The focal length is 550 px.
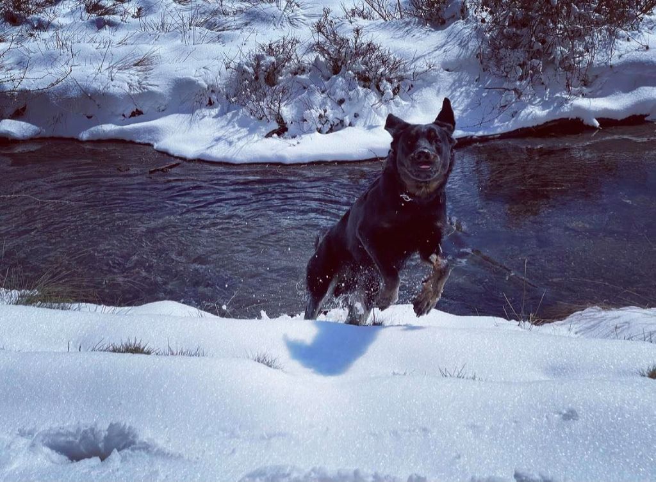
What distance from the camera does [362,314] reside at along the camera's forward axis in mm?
4543

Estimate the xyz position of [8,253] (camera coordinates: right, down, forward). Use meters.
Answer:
(-3.28, 0.13, 5.64)

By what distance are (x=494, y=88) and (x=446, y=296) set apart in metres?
6.64

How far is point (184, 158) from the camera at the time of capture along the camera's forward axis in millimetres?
9102

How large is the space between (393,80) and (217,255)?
620 cm

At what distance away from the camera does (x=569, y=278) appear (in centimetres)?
497

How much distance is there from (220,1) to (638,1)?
986cm

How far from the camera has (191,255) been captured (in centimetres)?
575

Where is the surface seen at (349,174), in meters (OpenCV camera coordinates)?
(0.32, -0.99, 8.16)

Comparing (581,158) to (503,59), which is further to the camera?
(503,59)

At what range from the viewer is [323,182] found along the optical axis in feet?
25.7

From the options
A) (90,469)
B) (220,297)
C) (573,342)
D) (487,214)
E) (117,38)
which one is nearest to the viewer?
(90,469)

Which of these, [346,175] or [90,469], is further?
[346,175]

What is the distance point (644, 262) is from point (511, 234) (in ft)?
4.18

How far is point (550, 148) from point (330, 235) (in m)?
5.27

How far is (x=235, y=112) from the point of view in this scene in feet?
33.8

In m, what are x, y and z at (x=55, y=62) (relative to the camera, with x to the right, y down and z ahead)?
(-5.71, -3.75, 11.52)

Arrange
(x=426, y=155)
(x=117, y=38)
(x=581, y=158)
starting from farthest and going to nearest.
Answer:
(x=117, y=38), (x=581, y=158), (x=426, y=155)

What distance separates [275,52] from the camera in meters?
11.0

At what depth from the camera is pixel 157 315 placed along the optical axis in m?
3.17

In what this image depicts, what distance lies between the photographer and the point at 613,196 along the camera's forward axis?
6492mm

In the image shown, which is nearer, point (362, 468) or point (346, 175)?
point (362, 468)

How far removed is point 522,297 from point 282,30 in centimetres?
986
